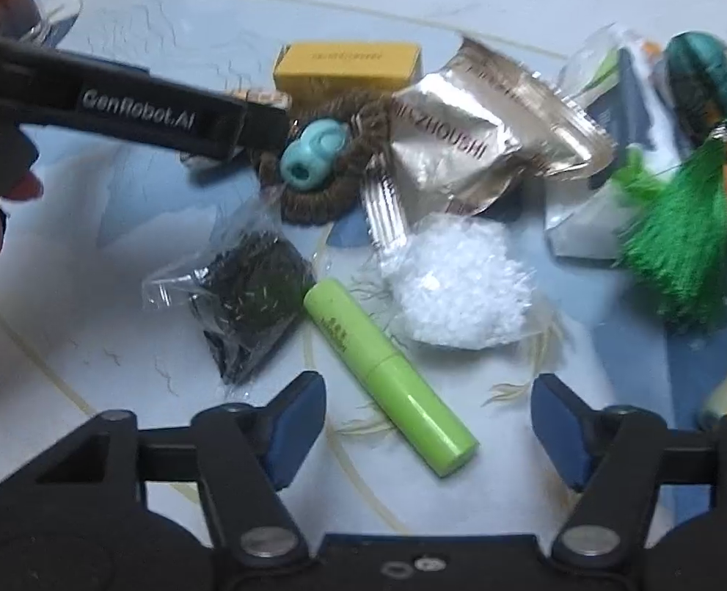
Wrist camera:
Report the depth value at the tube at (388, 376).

17.4cm

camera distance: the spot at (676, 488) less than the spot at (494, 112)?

Yes

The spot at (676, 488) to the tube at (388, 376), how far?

10.1cm

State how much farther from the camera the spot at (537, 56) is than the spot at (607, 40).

7.6cm

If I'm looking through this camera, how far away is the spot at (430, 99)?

20.6cm

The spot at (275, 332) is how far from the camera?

19.4cm

